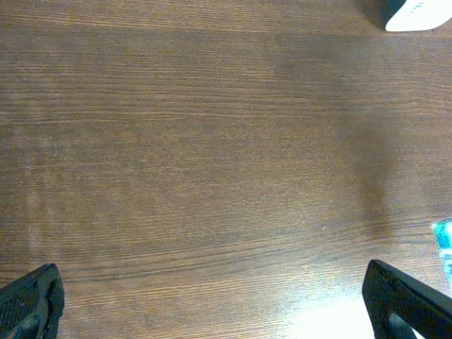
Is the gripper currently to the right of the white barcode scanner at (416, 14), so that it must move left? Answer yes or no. No
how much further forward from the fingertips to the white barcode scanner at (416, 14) That'd be 347 millimeters.
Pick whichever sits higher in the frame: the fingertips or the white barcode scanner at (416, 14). In the frame, the white barcode scanner at (416, 14) appears higher than the fingertips.
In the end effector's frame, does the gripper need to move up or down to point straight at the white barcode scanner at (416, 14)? It's up.
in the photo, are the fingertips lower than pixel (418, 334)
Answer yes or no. No.
